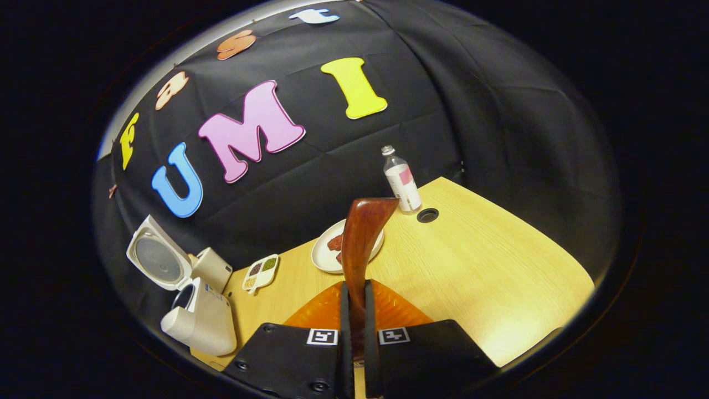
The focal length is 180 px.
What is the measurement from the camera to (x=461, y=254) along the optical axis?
24.9 cm

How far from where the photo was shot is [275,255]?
20.63 inches

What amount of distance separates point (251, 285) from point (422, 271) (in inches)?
19.21

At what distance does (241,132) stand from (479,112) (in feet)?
2.827

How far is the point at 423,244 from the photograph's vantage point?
1.036 feet

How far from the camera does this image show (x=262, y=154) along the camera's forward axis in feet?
1.717

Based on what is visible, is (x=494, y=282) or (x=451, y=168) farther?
(x=451, y=168)

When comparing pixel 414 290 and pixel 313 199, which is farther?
pixel 313 199

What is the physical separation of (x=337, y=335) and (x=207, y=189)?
0.750 m

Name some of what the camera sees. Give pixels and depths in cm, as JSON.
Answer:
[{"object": "wooden spoon", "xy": [361, 244], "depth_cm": 10.4}]

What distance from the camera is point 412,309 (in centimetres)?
8.6

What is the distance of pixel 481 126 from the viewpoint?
0.477 metres

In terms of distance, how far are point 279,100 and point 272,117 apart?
7.6 centimetres

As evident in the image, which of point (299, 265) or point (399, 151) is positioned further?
point (399, 151)

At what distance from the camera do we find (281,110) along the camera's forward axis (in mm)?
473

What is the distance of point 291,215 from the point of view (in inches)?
24.57

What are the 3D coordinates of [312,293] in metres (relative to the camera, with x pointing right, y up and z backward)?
(-0.091, -0.218, -0.325)

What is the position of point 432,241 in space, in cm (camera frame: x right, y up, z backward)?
(14.9, -8.3, -30.9)
